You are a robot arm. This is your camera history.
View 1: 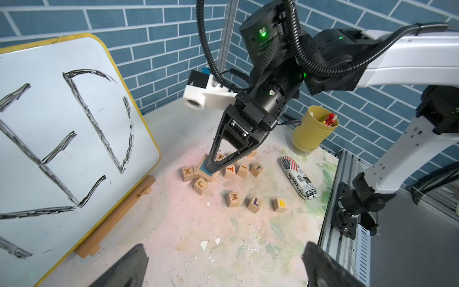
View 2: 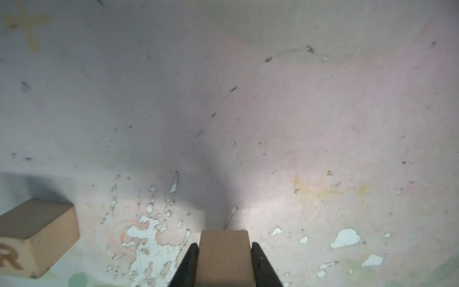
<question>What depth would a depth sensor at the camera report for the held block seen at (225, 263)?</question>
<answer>Roughly 7.7 cm.</answer>
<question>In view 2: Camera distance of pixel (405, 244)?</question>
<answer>Roughly 12.1 cm.</answer>
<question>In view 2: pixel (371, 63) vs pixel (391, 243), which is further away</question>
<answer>Pixel (391, 243).</answer>
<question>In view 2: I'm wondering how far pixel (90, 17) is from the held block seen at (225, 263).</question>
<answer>Roughly 12.6 cm.</answer>
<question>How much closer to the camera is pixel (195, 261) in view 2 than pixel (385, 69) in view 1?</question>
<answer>13.1 cm.</answer>
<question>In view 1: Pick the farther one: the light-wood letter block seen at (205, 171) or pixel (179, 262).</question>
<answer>Pixel (179, 262).</answer>
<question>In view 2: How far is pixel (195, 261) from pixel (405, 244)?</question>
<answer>Roughly 15.8 cm.</answer>
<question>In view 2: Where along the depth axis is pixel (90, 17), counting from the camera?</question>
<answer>Roughly 7.6 cm.</answer>
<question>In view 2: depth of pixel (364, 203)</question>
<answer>Roughly 10.9 cm.</answer>
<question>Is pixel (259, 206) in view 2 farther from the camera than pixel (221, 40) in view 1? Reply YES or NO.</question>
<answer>NO.</answer>
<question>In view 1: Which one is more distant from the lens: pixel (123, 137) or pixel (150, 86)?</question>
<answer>Pixel (150, 86).</answer>
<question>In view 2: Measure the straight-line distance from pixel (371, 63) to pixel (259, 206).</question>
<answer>Roughly 9.6 cm.</answer>
